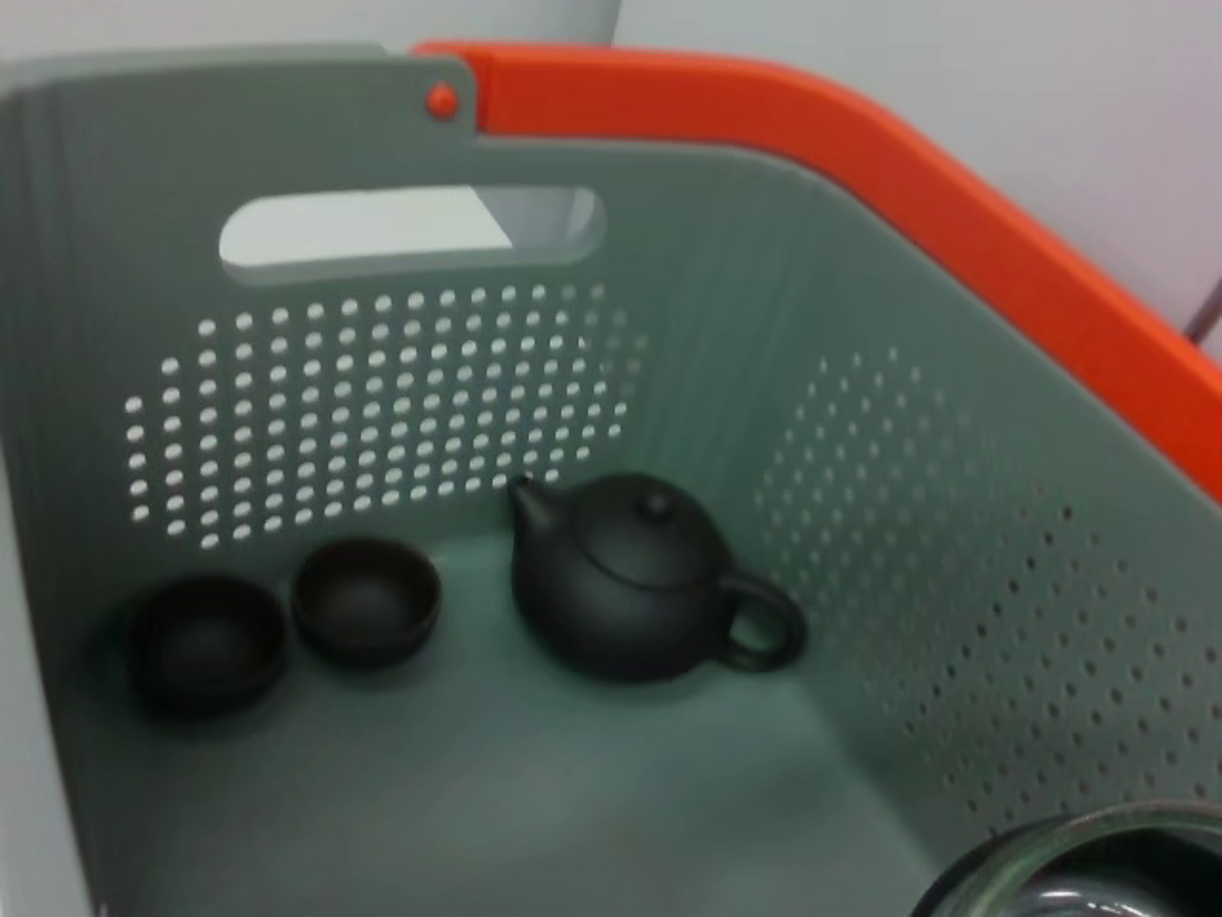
how wide the small dark dish @ (367, 593) is? 4.7 cm
is the dark teapot thinner than 20 cm across yep
At what distance from the camera does the dark teapot appear? 37.7 cm
